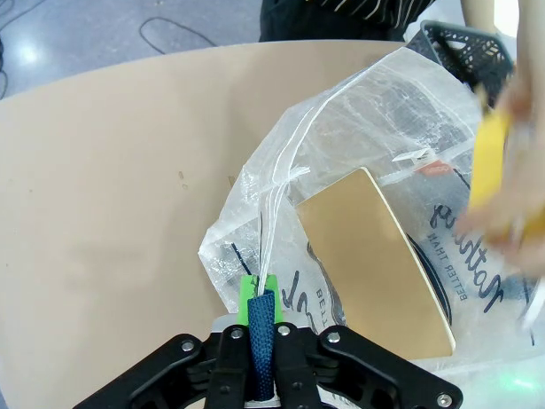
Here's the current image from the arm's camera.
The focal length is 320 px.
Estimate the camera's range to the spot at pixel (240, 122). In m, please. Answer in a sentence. In camera coordinates, the spot at pixel (240, 122) has a depth of 0.396 m.
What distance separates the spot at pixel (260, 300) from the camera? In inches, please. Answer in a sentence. From where the picture was taken, the spot at pixel (260, 300) is about 4.9 in away.
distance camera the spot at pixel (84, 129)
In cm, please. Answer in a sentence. The distance from the camera to the spot at pixel (84, 129) is 34.6 cm.
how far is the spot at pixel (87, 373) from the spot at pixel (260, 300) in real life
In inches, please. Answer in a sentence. The estimated distance from the spot at pixel (87, 373) to the spot at pixel (260, 300) is 12.0 in.
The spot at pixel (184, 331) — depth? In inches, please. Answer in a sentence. Relative to the camera, the spot at pixel (184, 331) sits at a depth of 12.9 in.
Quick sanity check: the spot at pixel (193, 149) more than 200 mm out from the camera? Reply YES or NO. YES
